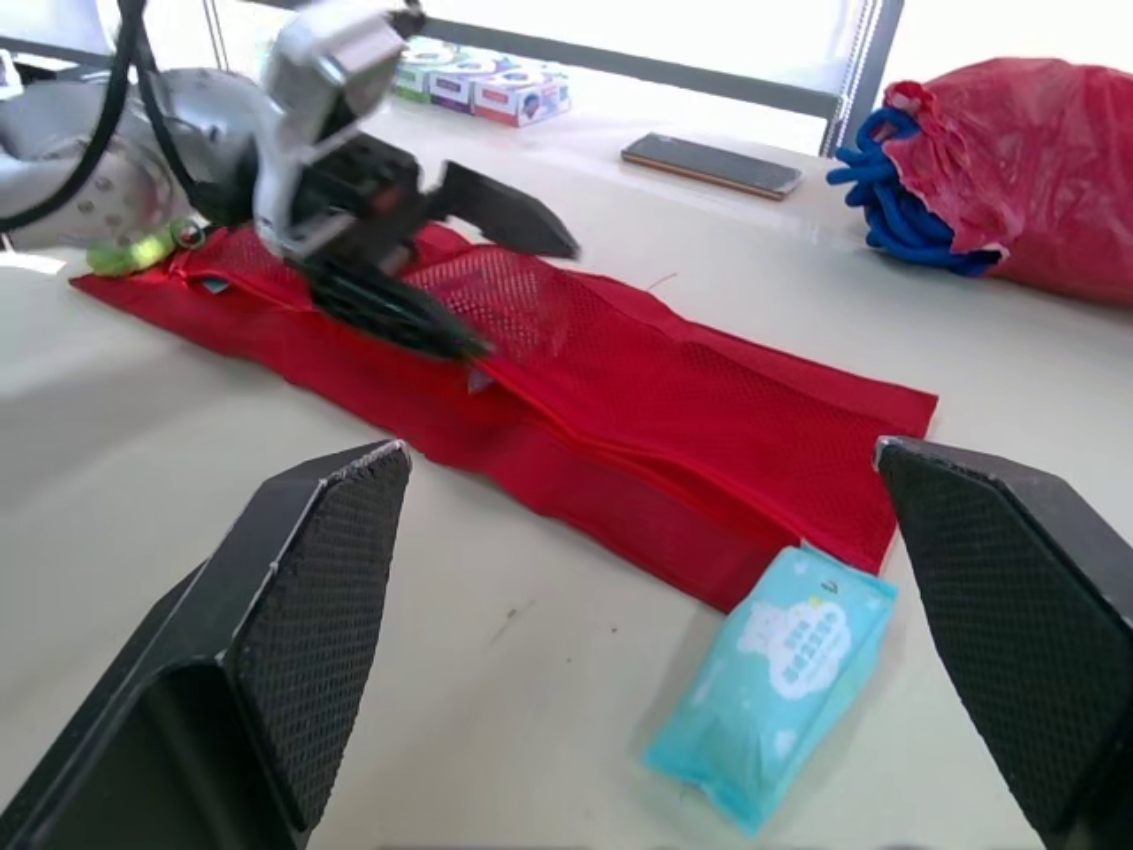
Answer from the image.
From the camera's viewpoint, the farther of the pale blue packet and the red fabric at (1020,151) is the red fabric.
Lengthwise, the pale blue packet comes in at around 8.7 centimetres.
